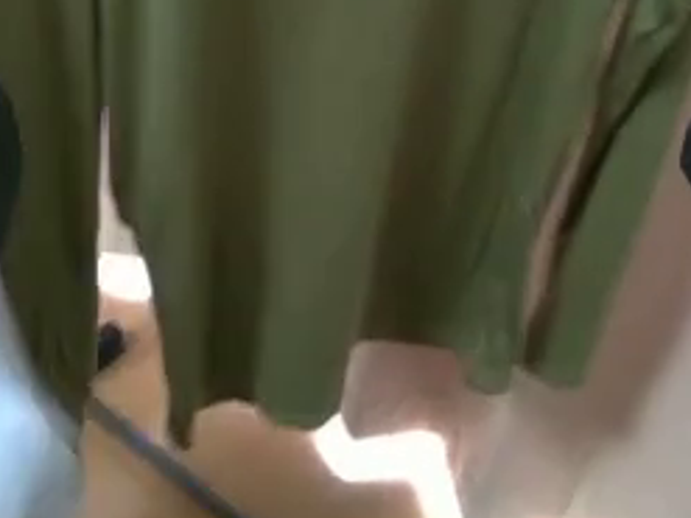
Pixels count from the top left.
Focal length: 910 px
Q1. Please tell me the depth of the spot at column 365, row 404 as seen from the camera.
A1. It's about 105.2cm away.

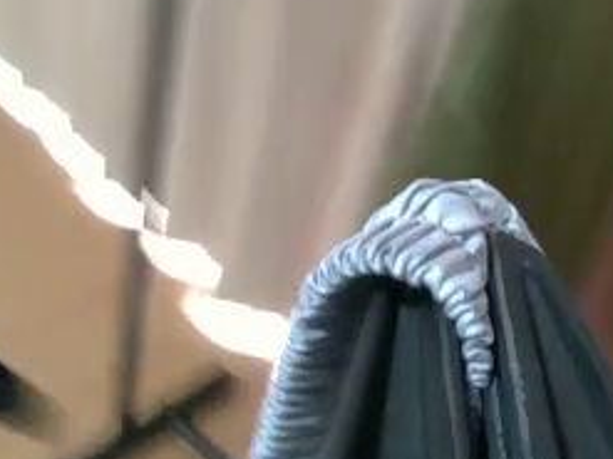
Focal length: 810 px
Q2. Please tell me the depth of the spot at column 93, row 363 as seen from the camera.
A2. It's about 113.5cm away.

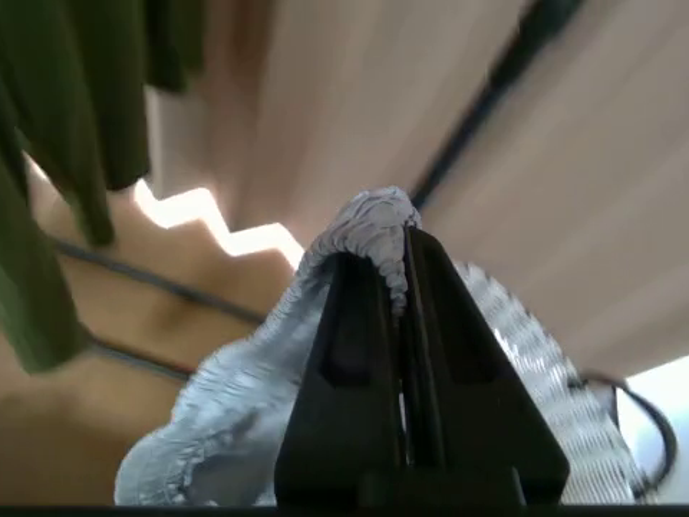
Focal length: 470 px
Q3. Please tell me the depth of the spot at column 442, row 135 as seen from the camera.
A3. It's about 67.0cm away.

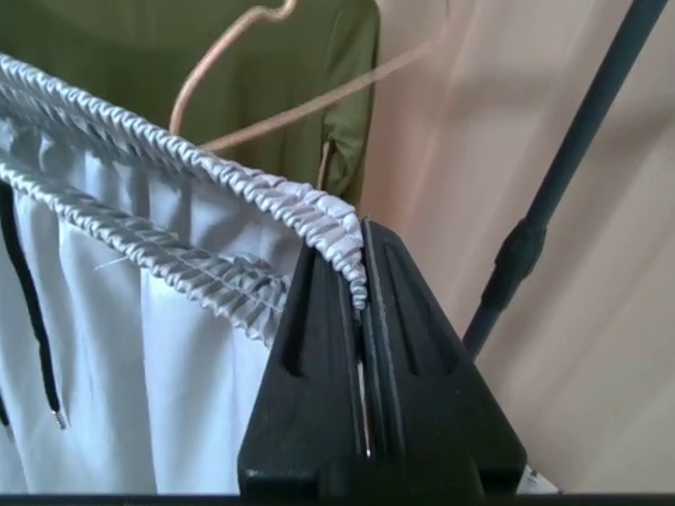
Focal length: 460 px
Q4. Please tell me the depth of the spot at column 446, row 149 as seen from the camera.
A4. It's about 60.2cm away.

